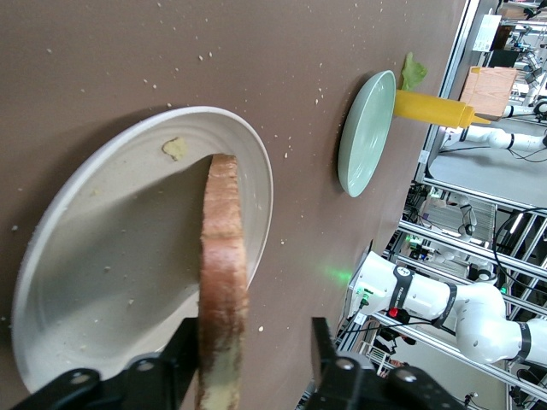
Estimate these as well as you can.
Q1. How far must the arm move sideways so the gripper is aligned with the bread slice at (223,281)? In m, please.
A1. 0.012m left

